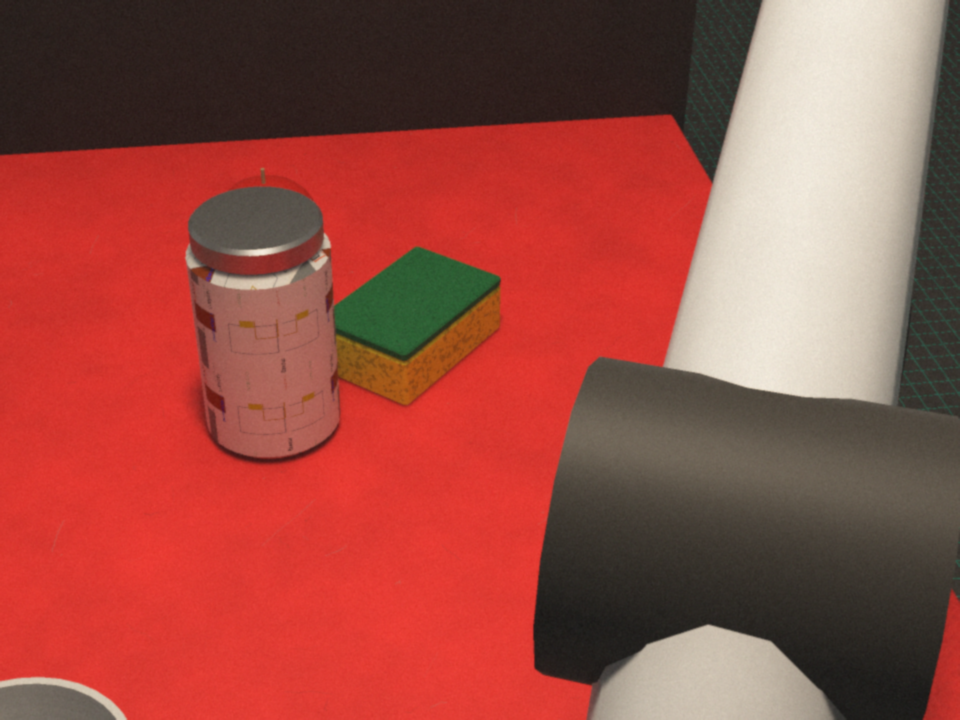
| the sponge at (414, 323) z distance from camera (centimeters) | 82 |
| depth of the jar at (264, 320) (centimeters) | 72 |
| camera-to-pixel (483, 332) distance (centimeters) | 87 |
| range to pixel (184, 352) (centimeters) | 86 |
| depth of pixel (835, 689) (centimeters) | 33 |
